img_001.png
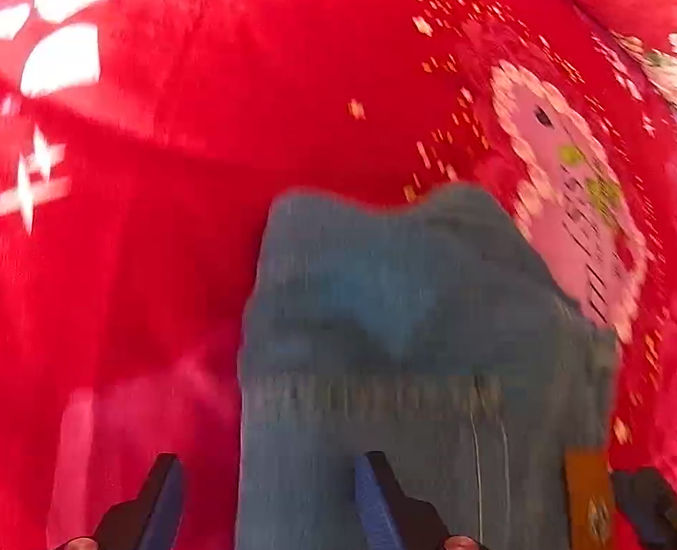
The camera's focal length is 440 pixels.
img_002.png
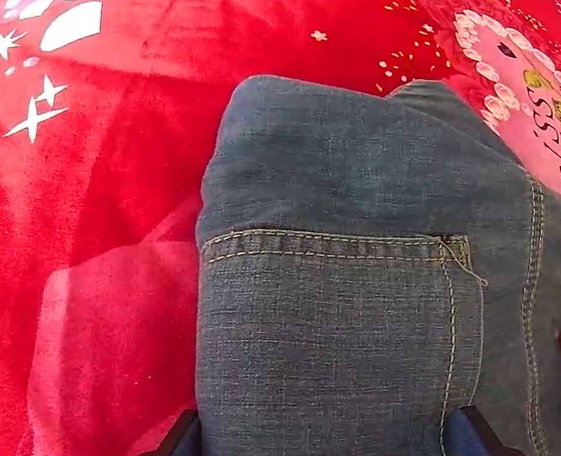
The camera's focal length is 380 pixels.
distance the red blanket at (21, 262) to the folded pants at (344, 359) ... 4.8 inches
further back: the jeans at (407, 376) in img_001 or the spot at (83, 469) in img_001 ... the jeans at (407, 376) in img_001
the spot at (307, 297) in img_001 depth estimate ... 5.2 inches
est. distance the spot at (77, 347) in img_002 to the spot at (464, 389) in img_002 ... 5.3 inches
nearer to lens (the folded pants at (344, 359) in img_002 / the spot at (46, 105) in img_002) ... the folded pants at (344, 359) in img_002
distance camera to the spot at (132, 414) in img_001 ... 4.6 inches
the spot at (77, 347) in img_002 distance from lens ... 4.4 inches
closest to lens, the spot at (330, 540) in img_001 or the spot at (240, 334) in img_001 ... the spot at (330, 540) in img_001
